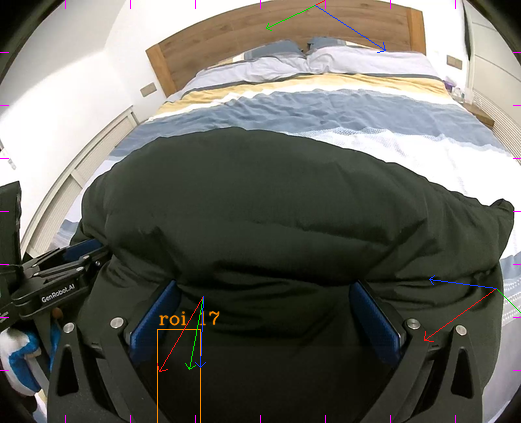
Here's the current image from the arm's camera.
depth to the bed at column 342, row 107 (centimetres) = 46.4
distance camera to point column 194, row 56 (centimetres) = 94.9
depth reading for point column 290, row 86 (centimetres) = 66.0
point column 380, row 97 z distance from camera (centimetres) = 49.7
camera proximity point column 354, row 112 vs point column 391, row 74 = point column 354, row 112
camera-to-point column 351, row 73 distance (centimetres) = 67.0
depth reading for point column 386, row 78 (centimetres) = 60.0
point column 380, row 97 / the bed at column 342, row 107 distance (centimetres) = 20.5
